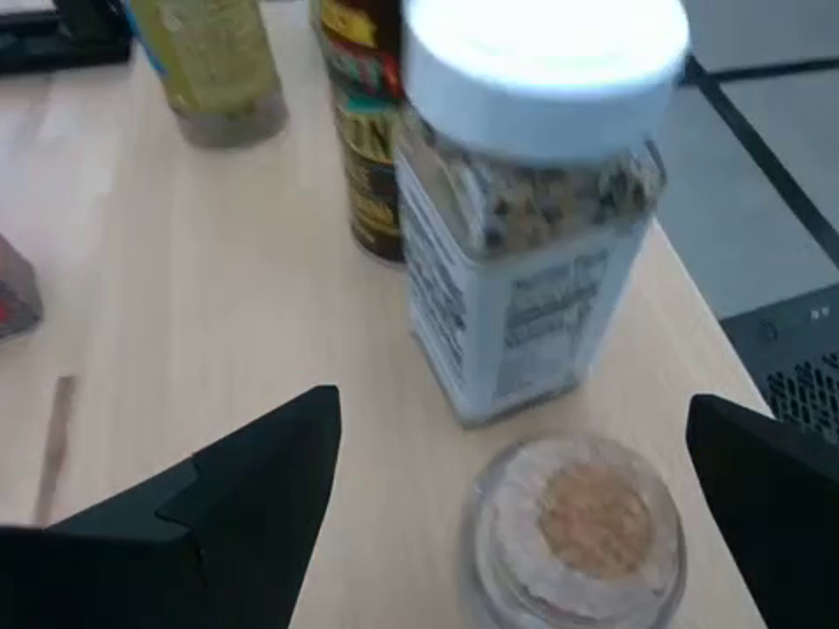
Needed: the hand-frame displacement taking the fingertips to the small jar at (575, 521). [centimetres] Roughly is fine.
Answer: 1 centimetre to the right, 1 centimetre down, 2 centimetres back
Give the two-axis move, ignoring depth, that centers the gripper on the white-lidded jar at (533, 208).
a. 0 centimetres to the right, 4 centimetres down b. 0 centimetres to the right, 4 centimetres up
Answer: b
